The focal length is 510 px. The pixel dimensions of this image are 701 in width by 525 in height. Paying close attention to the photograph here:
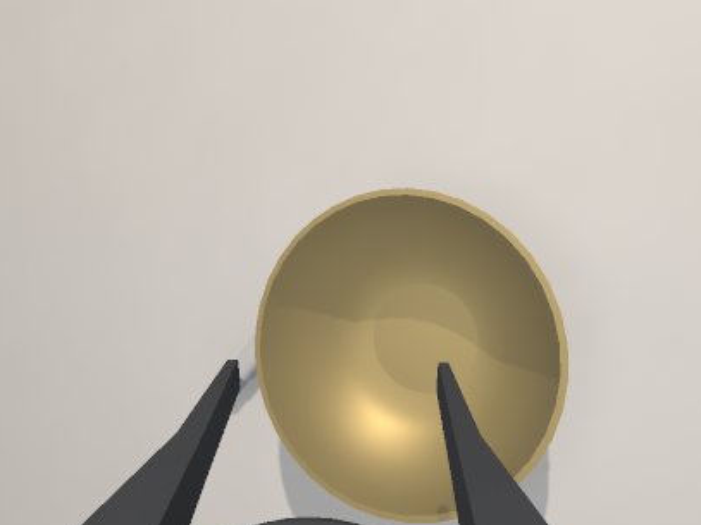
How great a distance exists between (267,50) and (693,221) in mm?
257

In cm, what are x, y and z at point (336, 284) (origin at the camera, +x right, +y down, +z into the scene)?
(-0.6, 1.1, 27.8)

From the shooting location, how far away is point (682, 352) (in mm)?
224

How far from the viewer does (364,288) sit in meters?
0.281

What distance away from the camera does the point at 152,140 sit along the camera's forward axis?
1.166ft

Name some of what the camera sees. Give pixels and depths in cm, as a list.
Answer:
- bowl [386, 339]: 27.8 cm

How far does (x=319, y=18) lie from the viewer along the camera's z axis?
304 millimetres

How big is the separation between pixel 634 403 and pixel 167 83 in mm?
339

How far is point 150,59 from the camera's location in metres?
0.358

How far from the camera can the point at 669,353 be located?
22.6 centimetres

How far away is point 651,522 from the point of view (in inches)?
9.01

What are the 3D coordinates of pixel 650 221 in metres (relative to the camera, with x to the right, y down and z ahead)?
(0.141, -0.020, 0.230)

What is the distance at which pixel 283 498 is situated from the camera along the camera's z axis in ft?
1.007
